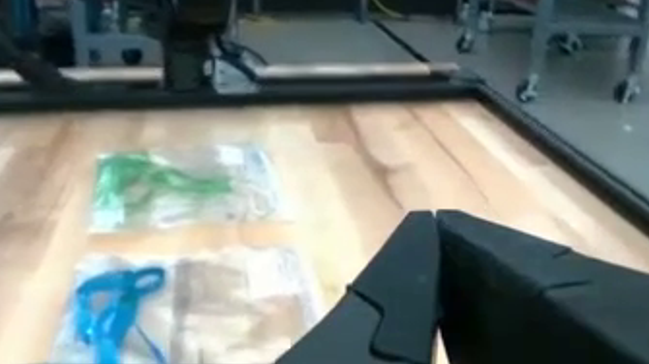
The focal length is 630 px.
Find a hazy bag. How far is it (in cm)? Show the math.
Pixel: (163, 188)
Opposite edges: (93, 194), (276, 179)
Apparent size = sqrt((276 - 93)^2 + (194 - 179)^2) = 184 px
True size: about 15.4 cm
Depth = focal length * true size / apparent size = 630 * 15.4 / 184 = 52.7 cm
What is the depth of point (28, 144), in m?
0.615
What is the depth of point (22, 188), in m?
0.526
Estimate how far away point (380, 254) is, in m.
0.085
